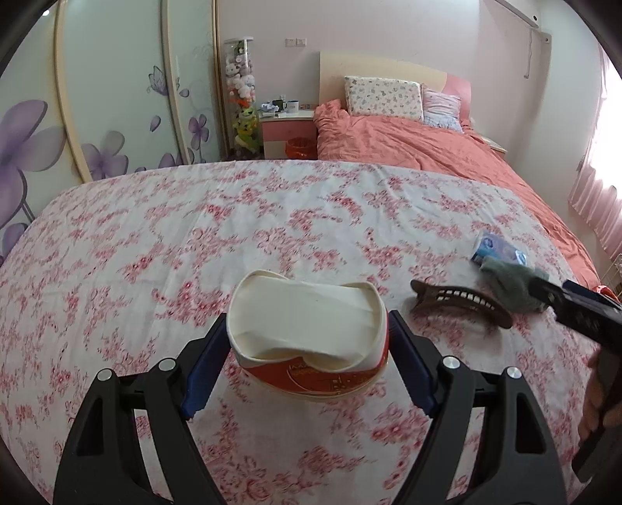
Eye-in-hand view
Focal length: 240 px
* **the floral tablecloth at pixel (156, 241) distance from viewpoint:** 9 in.
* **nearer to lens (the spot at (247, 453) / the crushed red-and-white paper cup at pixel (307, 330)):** The crushed red-and-white paper cup at pixel (307, 330).
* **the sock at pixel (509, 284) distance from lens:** 7 in.
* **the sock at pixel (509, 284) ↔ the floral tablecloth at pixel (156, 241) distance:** 15 in.
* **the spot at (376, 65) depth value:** 60 in.
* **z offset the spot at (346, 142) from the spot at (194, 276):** 38 in.
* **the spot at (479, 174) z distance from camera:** 42 in.
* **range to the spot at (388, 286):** 8 in.
